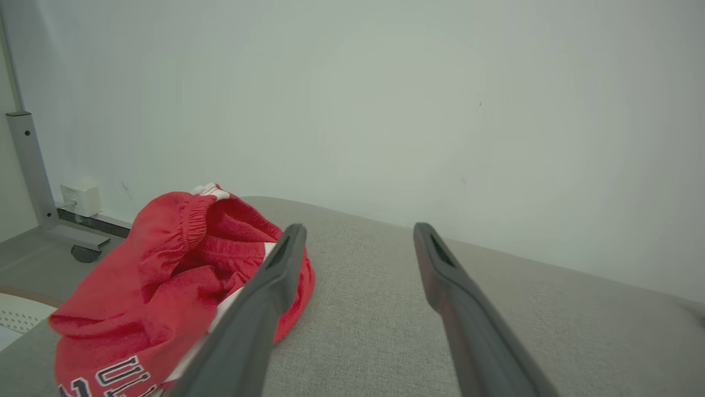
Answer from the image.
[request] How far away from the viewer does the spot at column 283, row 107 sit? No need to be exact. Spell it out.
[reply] Six hundred sixteen millimetres.
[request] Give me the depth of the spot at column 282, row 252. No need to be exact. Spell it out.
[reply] Ninety-one millimetres.
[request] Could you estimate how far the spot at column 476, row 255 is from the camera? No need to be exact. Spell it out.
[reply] Four hundred thirty-three millimetres.
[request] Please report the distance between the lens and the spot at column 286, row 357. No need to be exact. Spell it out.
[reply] Two hundred sixteen millimetres.
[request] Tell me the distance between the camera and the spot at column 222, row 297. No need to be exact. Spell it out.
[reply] Two hundred twenty-three millimetres.
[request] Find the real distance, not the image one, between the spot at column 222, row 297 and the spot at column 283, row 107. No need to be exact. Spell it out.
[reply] Four hundred eighty-five millimetres.
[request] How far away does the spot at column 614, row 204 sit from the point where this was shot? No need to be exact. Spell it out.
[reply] Five hundred ninety-three millimetres.
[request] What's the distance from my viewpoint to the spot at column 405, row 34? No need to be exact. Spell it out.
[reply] Five hundred thirty-eight millimetres.
